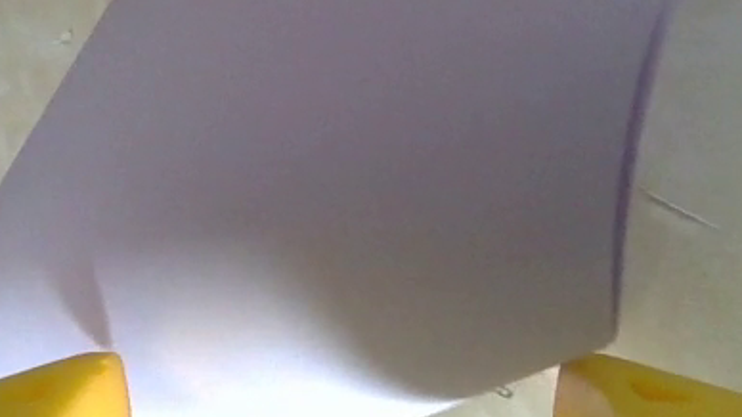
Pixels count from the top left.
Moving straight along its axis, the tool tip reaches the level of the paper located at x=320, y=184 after 5 cm.
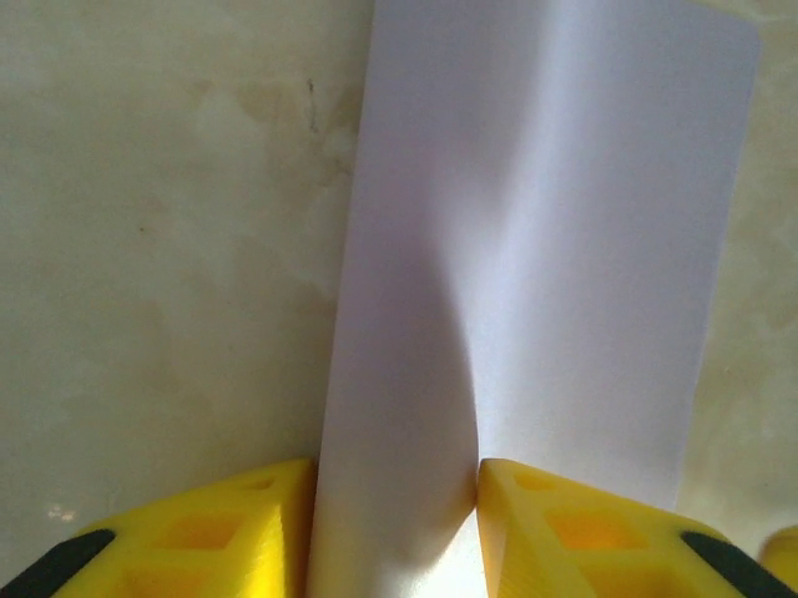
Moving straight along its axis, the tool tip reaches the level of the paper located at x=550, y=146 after 3 cm.
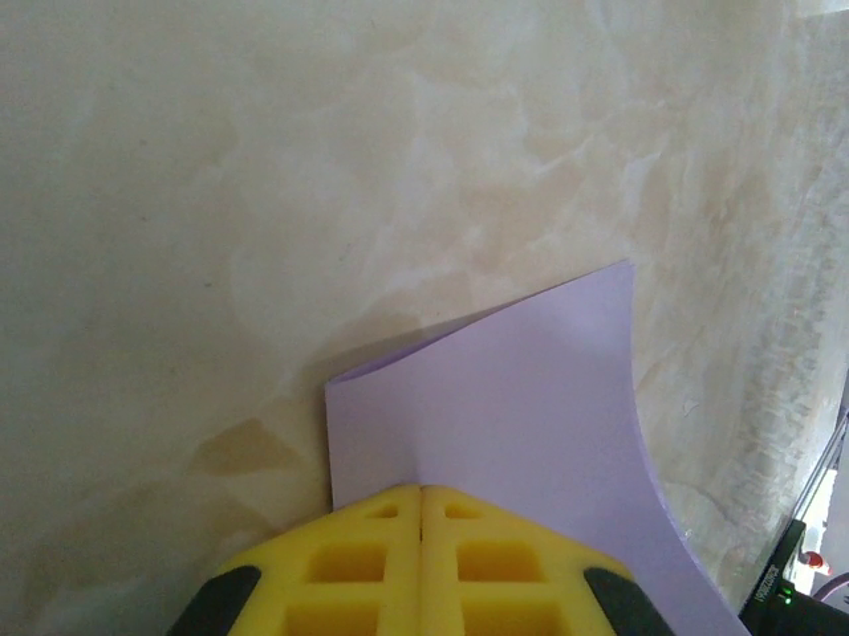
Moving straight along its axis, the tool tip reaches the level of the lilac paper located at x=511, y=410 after 2 cm.
